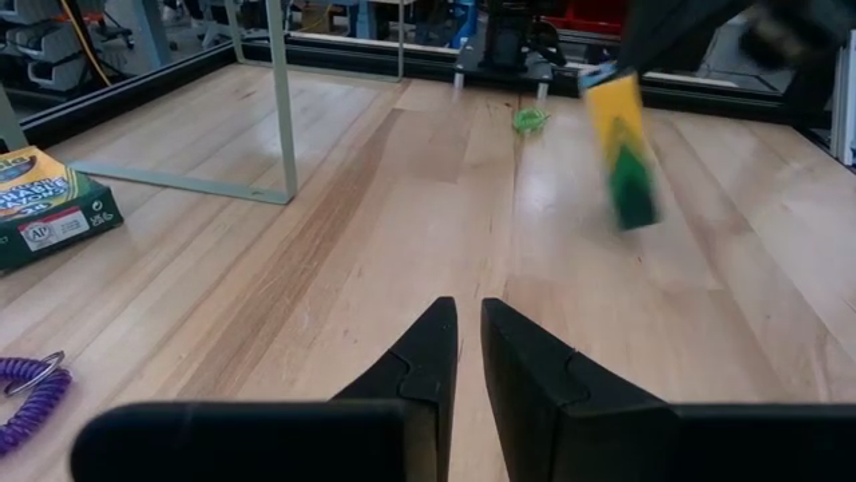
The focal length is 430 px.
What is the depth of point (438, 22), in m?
2.501
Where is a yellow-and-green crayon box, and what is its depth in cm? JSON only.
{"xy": [613, 101], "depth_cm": 25.8}
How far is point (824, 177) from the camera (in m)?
0.412
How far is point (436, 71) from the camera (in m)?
0.572
